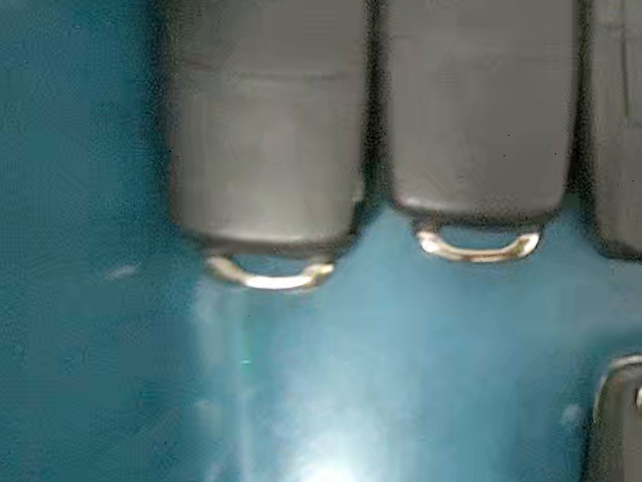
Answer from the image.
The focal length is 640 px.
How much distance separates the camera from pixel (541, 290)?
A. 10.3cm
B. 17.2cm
A

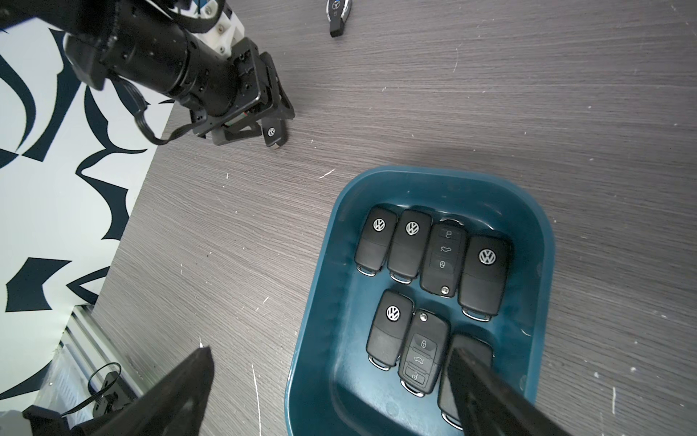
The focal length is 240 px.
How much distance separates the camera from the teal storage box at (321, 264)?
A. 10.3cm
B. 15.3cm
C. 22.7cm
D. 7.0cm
C

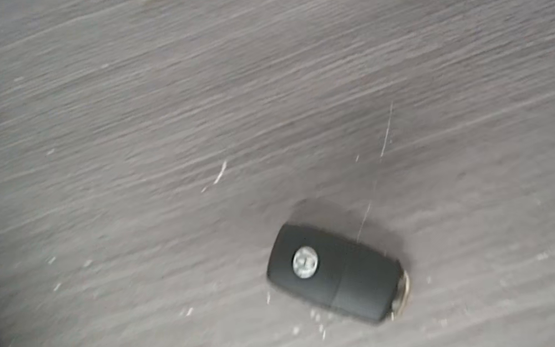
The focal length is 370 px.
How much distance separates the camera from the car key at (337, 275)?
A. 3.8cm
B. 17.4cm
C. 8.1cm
B

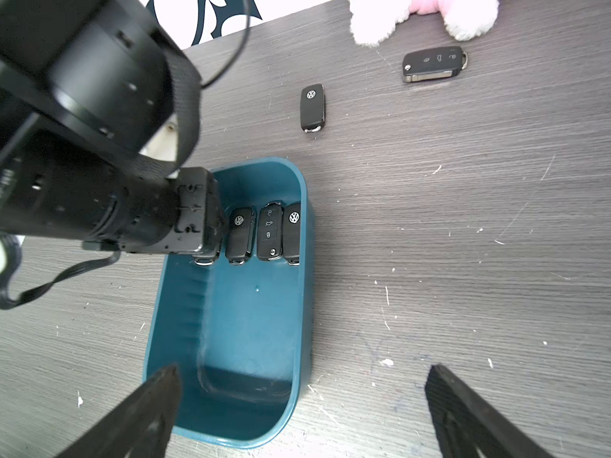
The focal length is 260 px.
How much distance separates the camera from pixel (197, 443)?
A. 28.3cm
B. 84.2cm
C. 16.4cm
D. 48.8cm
A

